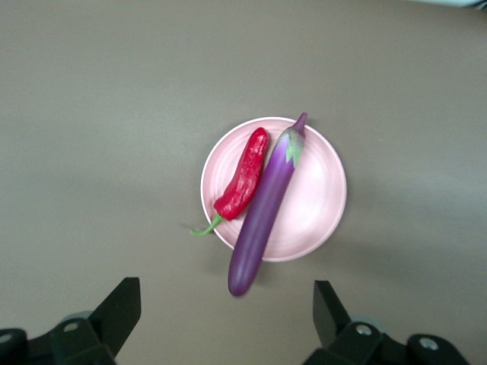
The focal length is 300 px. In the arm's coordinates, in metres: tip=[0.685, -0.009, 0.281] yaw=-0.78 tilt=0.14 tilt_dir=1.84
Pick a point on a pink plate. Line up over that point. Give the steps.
Pink plate: pixel (310, 213)
Going straight down, the gripper lands at: (259, 231)
Error right in the picture: about 0.068 m
Error up in the picture: about 0.018 m
Picture right, in the arm's axes = (cos(yaw), sin(yaw)) = (cos(-0.78), sin(-0.78)) = (0.711, -0.703)
Picture up, in the arm's axes = (-sin(yaw), cos(yaw)) = (0.703, 0.711)
Move = error right * picture right + error up * picture up = 0.068 * (0.711, -0.703) + 0.018 * (0.703, 0.711) = (0.061, -0.035) m
New position = tip + move = (0.685, -0.009) + (0.061, -0.035) = (0.746, -0.044) m
Length of the move = sqrt(0.061^2 + (-0.035)^2) = 0.070 m
Lined up before the move (within 0.02 m)? 0.070 >= 0.02, so no
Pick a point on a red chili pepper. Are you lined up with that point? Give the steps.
Red chili pepper: pixel (239, 193)
Going straight down, the gripper lands at: (259, 231)
Error right in the picture: about -0.027 m
Error up in the picture: about 0.049 m
Picture right, in the arm's axes = (cos(yaw), sin(yaw)) = (cos(-0.78), sin(-0.78)) = (0.711, -0.703)
Picture up, in the arm's axes = (-sin(yaw), cos(yaw)) = (0.703, 0.711)
Move = error right * picture right + error up * picture up = -0.027 * (0.711, -0.703) + 0.049 * (0.703, 0.711) = (0.015, 0.054) m
New position = tip + move = (0.685, -0.009) + (0.015, 0.054) = (0.700, 0.045) m
Length of the move = sqrt(0.015^2 + 0.054^2) = 0.056 m
Lined up (within 0.02 m)? 0.056 >= 0.02, so no
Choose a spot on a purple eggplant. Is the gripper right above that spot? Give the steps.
Purple eggplant: pixel (264, 205)
Going straight down, the gripper lands at: (259, 231)
Error right in the picture: about 0.007 m
Error up in the picture: about 0.033 m
Picture right, in the arm's axes = (cos(yaw), sin(yaw)) = (cos(-0.78), sin(-0.78)) = (0.711, -0.703)
Picture up, in the arm's axes = (-sin(yaw), cos(yaw)) = (0.703, 0.711)
Move = error right * picture right + error up * picture up = 0.007 * (0.711, -0.703) + 0.033 * (0.703, 0.711) = (0.028, 0.019) m
New position = tip + move = (0.685, -0.009) + (0.028, 0.019) = (0.713, 0.010) m
Length of the move = sqrt(0.028^2 + 0.019^2) = 0.034 m
Lined up (within 0.02 m)? 0.034 >= 0.02, so no
